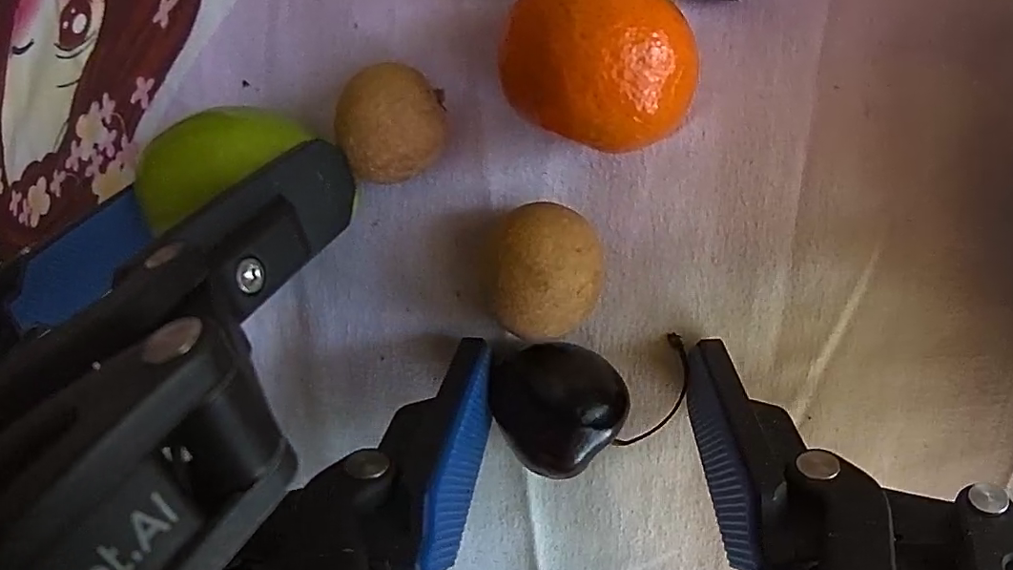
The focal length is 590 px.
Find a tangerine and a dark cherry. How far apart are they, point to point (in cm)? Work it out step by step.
Tangerine: pixel (598, 53), depth ≈ 9.4 cm
Dark cherry: pixel (555, 399), depth ≈ 11.0 cm
Difference across the image ≈ 6.3 cm
Depth difference = 11.0 - 9.4 = 1.6 cm
Distance = √(difference across the image² + depth difference²) = √(6.3² + 1.6²) = 6.5 cm
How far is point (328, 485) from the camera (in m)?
0.070
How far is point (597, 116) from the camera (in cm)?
9.8
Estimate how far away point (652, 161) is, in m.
0.123
